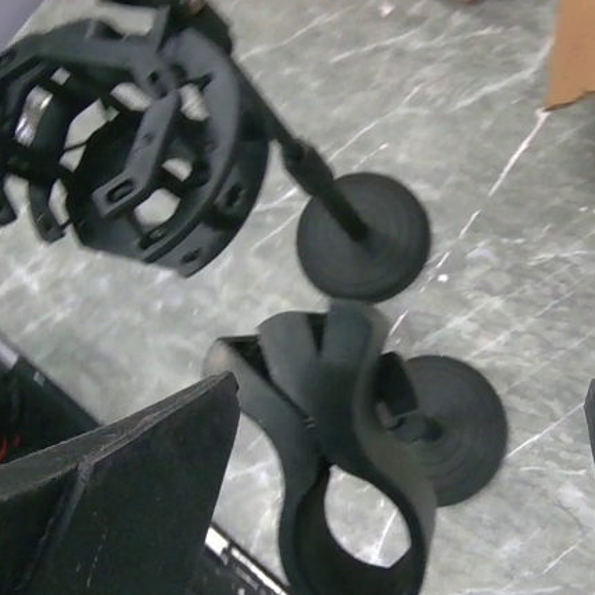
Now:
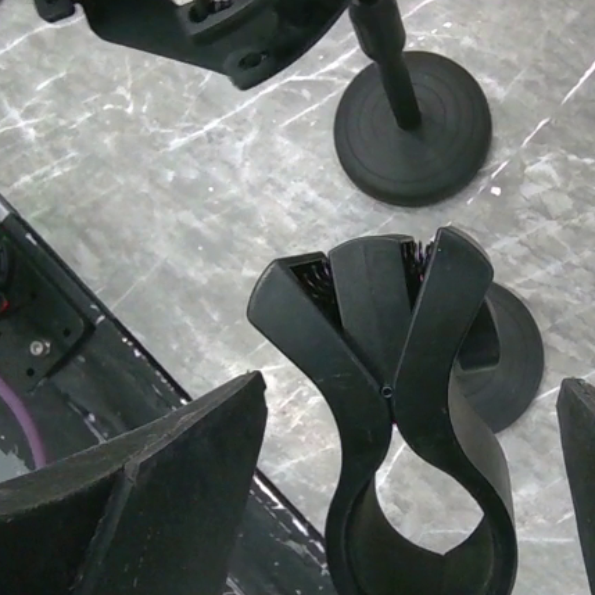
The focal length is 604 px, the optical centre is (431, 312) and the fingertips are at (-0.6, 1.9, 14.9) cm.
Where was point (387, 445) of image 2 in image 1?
[322, 471]
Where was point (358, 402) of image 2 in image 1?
[289, 435]
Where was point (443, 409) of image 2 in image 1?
[351, 428]
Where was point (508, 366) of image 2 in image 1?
[473, 430]
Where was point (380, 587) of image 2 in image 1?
[329, 586]
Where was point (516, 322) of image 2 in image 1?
[474, 389]
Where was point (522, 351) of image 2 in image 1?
[483, 415]
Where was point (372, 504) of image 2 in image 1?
[318, 515]
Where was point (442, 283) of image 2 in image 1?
[339, 335]
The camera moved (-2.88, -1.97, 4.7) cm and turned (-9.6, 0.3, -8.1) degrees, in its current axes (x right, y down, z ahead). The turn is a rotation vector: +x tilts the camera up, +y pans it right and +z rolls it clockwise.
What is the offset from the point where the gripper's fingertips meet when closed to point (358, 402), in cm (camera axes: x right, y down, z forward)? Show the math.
In image 1: (289, 435)
Lens distortion: small
Without the rotation = (289, 435) rotated by (9.6, -0.3, 8.1) degrees = (279, 312)
Disparity in y = 312 - 402 = -90 px
Pixels from centre = 312 - 312 = 0 px
Depth = (focal length × move down - pixels from centre × move ahead) / disparity = (604 × (-1.97) - 0 × 4.7) / (-90) = (-1189.88 - 0) / (-90) = -1189.88 / (-90) = 13.2 cm
Right of the camera = (x - centre x) × depth / focal length = (358 - 431) × 13.2 / 604 = -1.6 cm
Down from the camera = (y - centre y) × depth / focal length = (402 - 312) × 13.2 / 604 = 2.0 cm
Offset = (right, down, depth) - fingertips = (-1.6, 2.0, 13.2) - (-0.6, 1.9, 14.9) = (-1.0, 0.1, -1.7) cm
If I closed now, would that point be between the fingertips? maybe
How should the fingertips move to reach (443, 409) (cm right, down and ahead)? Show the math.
In image 1: (351, 428)
Lens distortion: small
Without the rotation = (351, 428) rotated by (9.6, -0.3, 8.1) degrees = (341, 313)
Disparity in x = 341 - 443 = -102 px
Pixels from centre = 341 - 431 = -90 px
Depth = (focal length × move right - pixels from centre × move ahead) / disparity = (604 × (-2.88) - (-90) × 4.7) / (-102) = (-1739.52 - (-423)) / (-102) = -1316.52 / (-102) = 12.9 cm
Right of the camera = (x - centre x) × depth / focal length = (443 - 431) × 12.9 / 604 = 0.3 cm
Down from the camera = (y - centre y) × depth / focal length = (409 - 312) × 12.9 / 604 = 2.1 cm
Offset = (right, down, depth) - fingertips = (0.3, 2.1, 12.9) - (-0.6, 1.9, 14.9) = (0.9, 0.2, -2.0) cm
If I closed now, would that point be between the fingertips? maybe
